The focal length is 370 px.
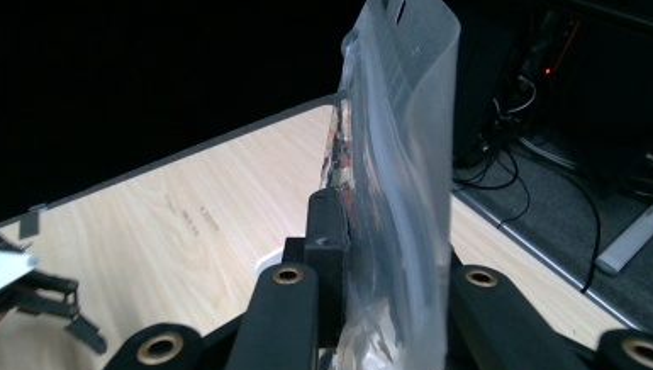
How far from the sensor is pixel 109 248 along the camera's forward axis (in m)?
0.47

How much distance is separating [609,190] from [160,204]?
1470mm

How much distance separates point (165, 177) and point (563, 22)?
1.62 meters

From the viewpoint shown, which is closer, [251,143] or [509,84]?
[251,143]

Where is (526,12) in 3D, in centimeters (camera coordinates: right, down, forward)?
(64.6, -55.6, 119.0)

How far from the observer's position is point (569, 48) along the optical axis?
58.50 inches

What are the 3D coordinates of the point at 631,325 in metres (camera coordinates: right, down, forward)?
(0.935, 0.429, 1.119)

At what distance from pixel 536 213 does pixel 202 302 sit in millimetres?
1391

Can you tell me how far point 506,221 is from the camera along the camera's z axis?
4.586ft

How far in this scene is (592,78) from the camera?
1363 mm

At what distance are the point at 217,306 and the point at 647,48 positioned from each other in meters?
1.45

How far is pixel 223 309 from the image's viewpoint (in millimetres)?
413

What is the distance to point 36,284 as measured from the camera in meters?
0.31

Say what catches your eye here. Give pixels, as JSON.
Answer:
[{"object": "bag", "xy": [407, 114]}]

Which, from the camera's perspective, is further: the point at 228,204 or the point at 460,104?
the point at 460,104

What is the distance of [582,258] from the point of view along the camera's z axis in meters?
1.28

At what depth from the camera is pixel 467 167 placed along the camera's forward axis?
1570 mm
